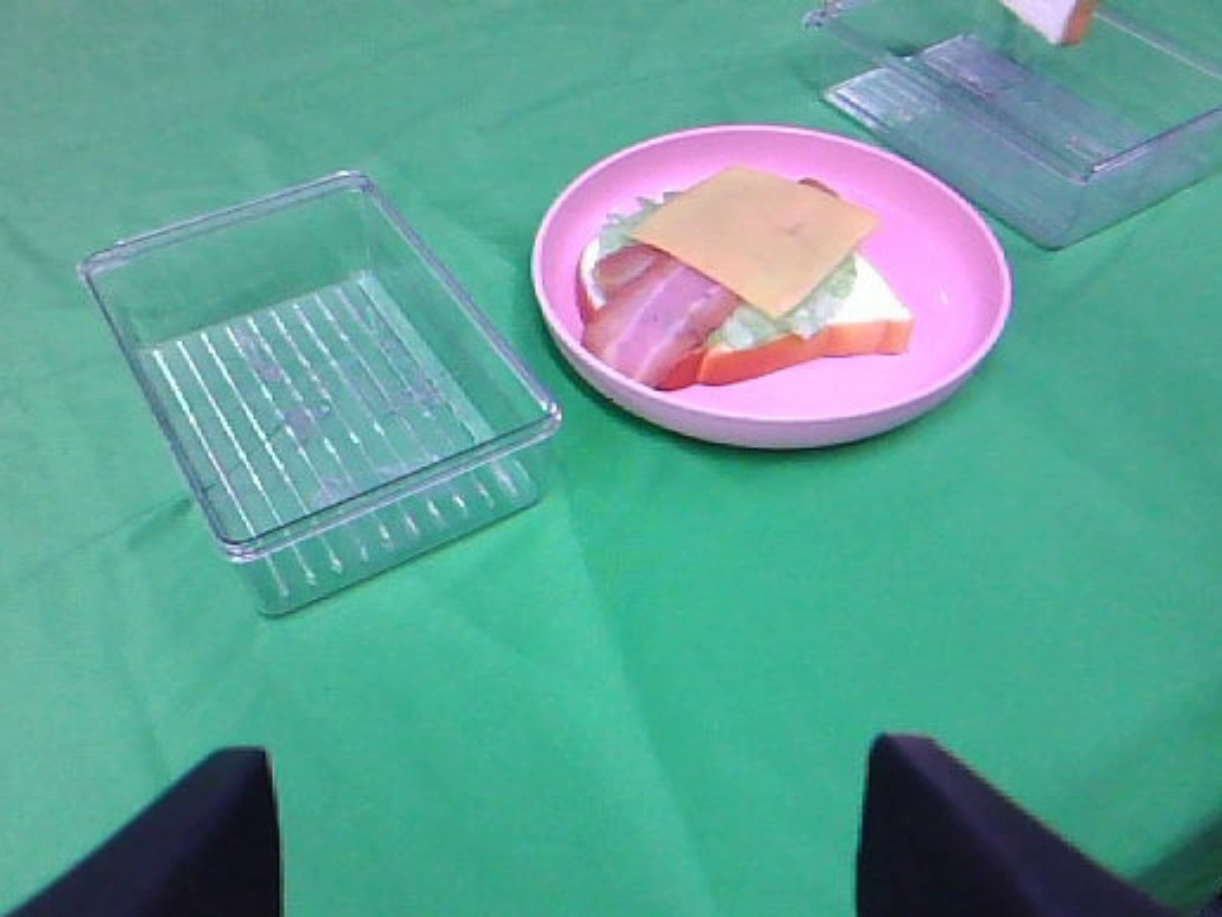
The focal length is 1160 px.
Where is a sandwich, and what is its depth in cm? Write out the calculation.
Location: (735, 278)
Opposite edges: (578, 302), (860, 251)
Size in the image = √((860 − 578)² + (302 − 251)²) = 287 px
Actual size ≈ 13.0 cm
Distance from the camera = focal length × actual size ÷ size in the image = 1160 × 13.0 ÷ 287 = 52.5 cm
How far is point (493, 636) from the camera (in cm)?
43.0
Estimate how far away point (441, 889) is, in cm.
36.9
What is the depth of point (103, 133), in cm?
65.0
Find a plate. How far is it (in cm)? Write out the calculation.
Location: (934, 247)
Opposite edges: (534, 286), (1010, 286)
Size in the image = 1010 − 534 = 476 px
Actual size ≈ 20.8 cm
Distance from the camera = focal length × actual size ÷ size in the image = 1160 × 20.8 ÷ 476 = 50.7 cm
